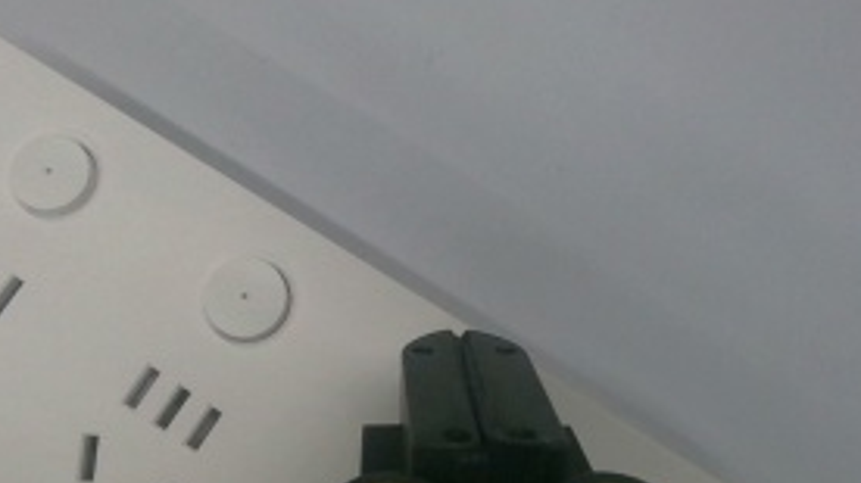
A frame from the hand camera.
[request] What's the range from the camera to the round button, in cm? A rough figure will do.
[reply] Approximately 11cm.
[request] Determine whether the round button is narrower than 3cm.
[reply] Yes.
